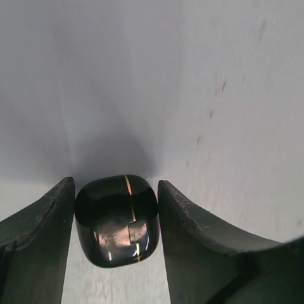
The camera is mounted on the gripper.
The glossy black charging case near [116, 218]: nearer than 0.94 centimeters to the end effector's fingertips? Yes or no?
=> no
